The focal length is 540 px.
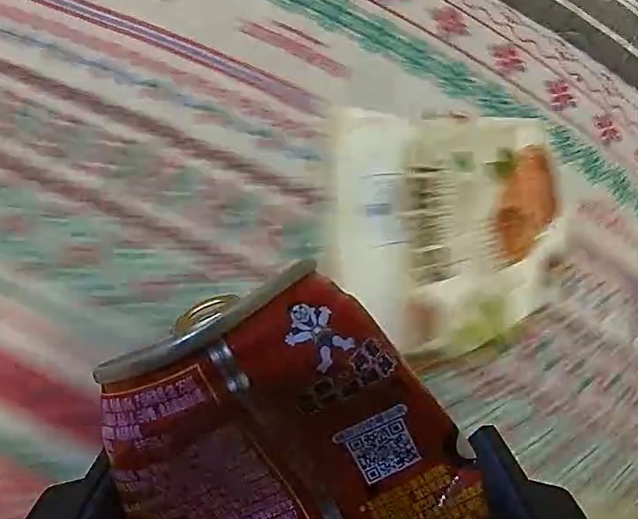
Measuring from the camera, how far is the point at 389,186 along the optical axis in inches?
6.41

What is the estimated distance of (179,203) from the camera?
0.471 feet

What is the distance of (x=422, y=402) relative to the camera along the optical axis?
9.7cm

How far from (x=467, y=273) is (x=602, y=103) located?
12.7 centimetres

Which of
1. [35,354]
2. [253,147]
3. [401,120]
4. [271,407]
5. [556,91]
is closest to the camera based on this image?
[271,407]

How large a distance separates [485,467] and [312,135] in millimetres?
109

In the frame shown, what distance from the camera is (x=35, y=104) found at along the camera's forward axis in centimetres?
14.0

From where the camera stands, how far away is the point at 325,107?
16.9 centimetres

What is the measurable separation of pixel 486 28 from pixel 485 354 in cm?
13.6

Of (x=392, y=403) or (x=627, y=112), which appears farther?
(x=627, y=112)

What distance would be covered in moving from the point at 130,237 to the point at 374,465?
86 mm

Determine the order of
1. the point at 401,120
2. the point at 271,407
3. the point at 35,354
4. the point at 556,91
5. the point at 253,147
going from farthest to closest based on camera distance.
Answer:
the point at 556,91
the point at 401,120
the point at 253,147
the point at 35,354
the point at 271,407

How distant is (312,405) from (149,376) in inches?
1.13

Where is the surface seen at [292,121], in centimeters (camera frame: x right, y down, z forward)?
(-0.8, -4.2, 16.4)

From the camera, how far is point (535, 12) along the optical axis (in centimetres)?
22.6

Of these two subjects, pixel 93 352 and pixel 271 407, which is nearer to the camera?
pixel 271 407

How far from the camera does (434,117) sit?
18.2cm

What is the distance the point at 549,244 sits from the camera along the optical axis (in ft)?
0.587

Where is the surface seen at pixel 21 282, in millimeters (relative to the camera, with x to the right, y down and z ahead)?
(-75, 5, 123)

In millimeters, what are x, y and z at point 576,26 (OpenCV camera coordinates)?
(127, -117, 230)

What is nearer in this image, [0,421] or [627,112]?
[0,421]

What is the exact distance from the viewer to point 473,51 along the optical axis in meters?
0.198

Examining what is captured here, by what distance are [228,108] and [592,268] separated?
0.455 feet
